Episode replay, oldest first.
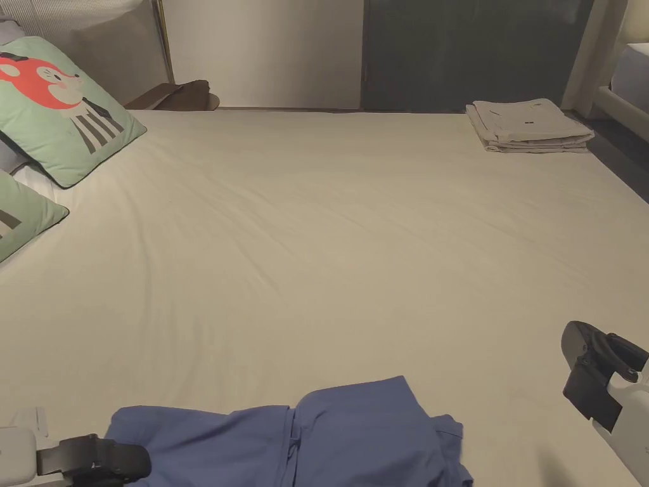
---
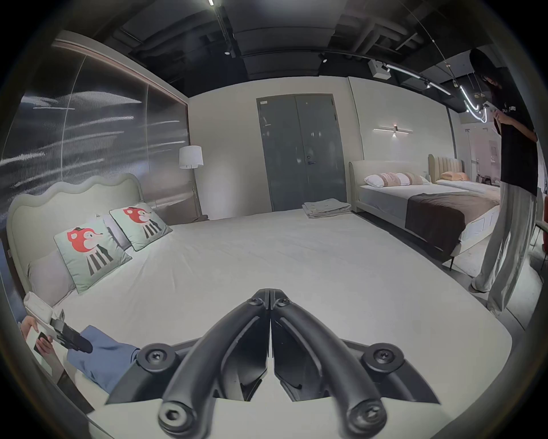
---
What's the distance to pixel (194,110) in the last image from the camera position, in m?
2.48 meters
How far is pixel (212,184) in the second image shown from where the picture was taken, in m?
2.85 meters
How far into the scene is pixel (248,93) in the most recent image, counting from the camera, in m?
2.40 meters
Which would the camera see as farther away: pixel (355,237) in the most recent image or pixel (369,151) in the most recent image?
Pixel (369,151) in the most recent image
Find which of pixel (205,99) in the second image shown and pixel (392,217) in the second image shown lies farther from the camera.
Pixel (205,99) in the second image shown
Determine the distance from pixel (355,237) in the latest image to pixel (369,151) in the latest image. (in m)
2.83 meters
